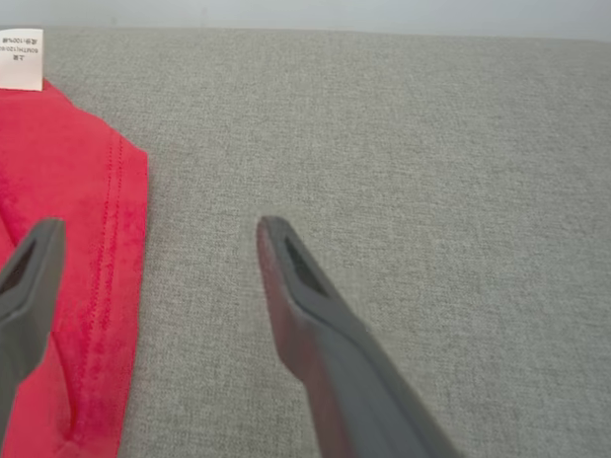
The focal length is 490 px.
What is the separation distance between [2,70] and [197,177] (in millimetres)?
112

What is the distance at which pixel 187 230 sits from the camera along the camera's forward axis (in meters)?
0.202

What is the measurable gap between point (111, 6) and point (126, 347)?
1.412 ft

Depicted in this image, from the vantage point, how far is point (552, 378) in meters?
0.186

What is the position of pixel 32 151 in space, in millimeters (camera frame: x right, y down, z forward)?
(-121, -35, 192)

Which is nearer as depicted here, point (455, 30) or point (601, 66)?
point (601, 66)

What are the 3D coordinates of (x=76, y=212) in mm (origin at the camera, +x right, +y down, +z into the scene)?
(-92, -7, 179)

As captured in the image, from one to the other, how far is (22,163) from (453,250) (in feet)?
0.612

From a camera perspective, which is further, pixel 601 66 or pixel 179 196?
pixel 601 66

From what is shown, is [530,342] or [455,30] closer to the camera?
[530,342]

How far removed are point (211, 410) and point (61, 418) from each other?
0.160ft

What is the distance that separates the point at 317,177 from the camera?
0.233m

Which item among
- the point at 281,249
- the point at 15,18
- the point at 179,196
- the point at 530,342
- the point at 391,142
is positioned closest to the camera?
the point at 281,249

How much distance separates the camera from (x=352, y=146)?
0.250 m

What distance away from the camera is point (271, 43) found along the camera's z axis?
32.9cm

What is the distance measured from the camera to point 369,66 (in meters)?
0.311

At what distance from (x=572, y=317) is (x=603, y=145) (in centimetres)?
11.3

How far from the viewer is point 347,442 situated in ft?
0.219

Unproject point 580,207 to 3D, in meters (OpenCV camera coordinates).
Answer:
(0.117, -0.010, 0.242)

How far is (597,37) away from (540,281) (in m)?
0.396

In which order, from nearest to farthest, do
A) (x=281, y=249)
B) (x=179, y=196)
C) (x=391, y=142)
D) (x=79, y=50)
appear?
1. (x=281, y=249)
2. (x=179, y=196)
3. (x=391, y=142)
4. (x=79, y=50)

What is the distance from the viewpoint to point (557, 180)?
0.252 metres

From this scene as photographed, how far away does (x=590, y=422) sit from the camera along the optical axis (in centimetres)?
17.8
